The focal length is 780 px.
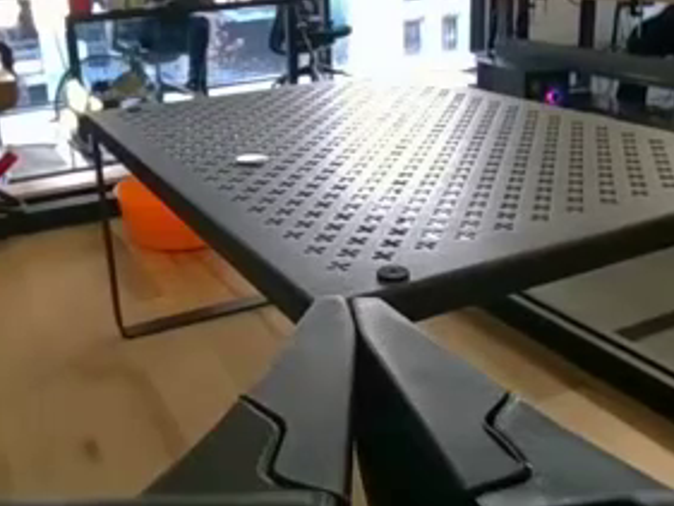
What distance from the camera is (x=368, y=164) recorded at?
345 millimetres

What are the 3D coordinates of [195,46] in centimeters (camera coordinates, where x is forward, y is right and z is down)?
(392.3, -72.9, -106.1)

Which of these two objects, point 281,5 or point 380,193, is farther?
point 281,5

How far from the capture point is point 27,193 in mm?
765

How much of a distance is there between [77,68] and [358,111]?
355.3cm

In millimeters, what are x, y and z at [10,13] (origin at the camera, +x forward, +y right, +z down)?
(3793, -1654, -1217)

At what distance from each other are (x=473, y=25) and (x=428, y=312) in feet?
15.383

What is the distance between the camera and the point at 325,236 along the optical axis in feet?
0.874

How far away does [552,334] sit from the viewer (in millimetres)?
505

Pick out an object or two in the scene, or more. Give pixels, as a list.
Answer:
- black mesh rack (488,176)

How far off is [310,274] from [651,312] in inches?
101.30

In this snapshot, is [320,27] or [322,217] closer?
[322,217]

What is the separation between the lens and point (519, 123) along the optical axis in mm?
408

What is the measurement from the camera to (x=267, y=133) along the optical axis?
0.406 meters

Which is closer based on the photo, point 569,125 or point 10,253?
point 569,125

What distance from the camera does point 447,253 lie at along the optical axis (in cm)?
24.8

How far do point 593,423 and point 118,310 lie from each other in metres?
0.313

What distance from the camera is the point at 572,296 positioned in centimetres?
271.4
